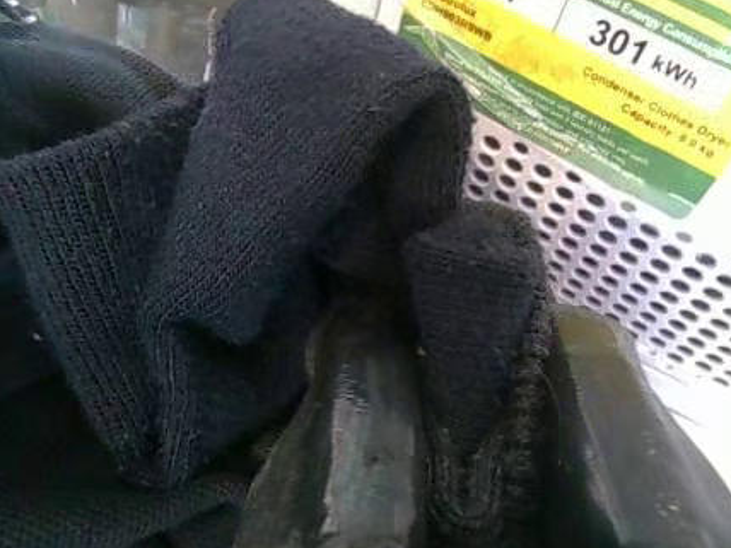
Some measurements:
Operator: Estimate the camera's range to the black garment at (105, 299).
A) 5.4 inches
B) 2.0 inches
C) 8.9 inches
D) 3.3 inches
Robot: D)
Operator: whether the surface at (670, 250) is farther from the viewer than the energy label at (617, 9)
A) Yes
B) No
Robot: A)
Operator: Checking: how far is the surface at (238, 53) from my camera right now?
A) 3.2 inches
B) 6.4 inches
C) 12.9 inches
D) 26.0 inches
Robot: A)
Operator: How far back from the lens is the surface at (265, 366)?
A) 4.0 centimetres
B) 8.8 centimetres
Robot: B)
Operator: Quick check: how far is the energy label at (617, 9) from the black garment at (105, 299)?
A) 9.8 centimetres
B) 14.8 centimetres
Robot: A)
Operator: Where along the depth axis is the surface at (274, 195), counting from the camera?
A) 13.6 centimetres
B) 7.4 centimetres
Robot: B)
